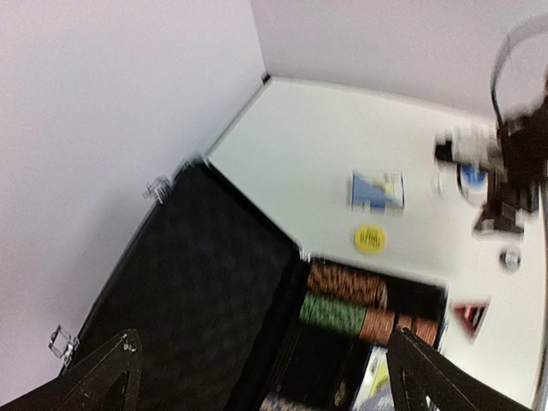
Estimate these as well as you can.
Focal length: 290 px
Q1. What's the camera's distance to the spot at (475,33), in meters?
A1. I'd say 0.440 meters.

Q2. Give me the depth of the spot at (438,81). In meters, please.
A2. Around 0.575 meters.

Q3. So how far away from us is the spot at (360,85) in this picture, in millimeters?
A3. I'd estimate 677 millimeters.

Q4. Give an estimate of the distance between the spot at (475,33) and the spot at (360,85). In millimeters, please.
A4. Looks like 320 millimeters.

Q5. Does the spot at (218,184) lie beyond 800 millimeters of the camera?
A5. No.

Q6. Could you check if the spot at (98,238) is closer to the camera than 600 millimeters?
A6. Yes.

